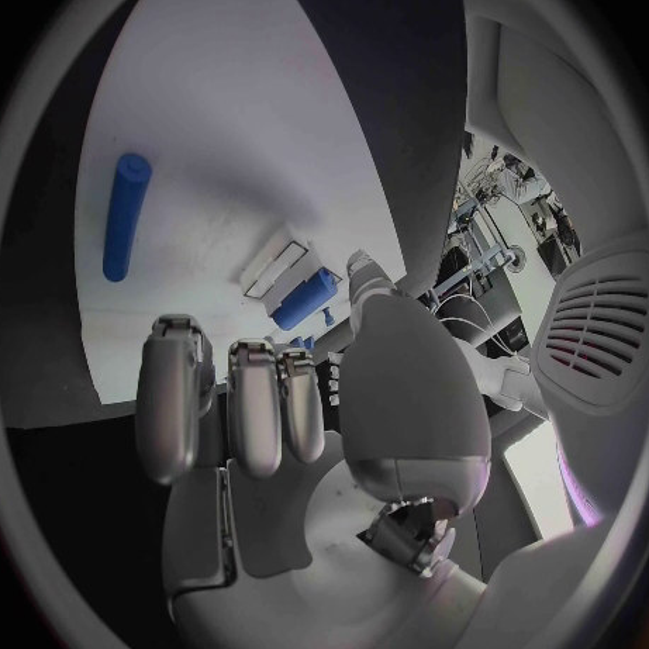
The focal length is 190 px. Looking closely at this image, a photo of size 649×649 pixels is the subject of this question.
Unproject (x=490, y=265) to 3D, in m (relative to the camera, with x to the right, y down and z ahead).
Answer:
(1.392, -0.397, 1.192)

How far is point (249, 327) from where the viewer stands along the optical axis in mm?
212

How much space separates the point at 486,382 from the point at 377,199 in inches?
19.83

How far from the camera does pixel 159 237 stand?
0.07m

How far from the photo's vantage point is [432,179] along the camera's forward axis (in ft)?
0.47

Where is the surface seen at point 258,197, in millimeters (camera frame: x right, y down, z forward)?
(-36, -56, 92)

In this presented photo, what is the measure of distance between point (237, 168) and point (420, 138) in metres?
0.12

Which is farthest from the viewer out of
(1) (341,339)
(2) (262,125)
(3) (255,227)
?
(1) (341,339)

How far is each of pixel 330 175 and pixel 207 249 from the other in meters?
0.08

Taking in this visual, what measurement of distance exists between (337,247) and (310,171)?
0.08m

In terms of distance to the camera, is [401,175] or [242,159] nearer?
[242,159]

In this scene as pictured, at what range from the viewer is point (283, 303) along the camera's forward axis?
16.1 centimetres

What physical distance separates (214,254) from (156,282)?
0.141 ft

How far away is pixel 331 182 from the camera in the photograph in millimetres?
106

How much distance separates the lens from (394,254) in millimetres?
240

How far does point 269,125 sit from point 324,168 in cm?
4.0

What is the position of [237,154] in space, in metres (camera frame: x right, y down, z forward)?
(-0.039, -0.062, 0.067)

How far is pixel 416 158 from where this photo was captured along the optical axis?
116 mm

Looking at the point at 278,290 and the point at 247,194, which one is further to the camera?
the point at 278,290

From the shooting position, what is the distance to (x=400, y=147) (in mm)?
103

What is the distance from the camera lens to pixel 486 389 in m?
0.39

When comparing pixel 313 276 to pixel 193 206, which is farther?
pixel 313 276

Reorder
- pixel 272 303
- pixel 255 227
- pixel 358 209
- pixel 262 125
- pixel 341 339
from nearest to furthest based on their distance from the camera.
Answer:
pixel 262 125 → pixel 255 227 → pixel 358 209 → pixel 272 303 → pixel 341 339
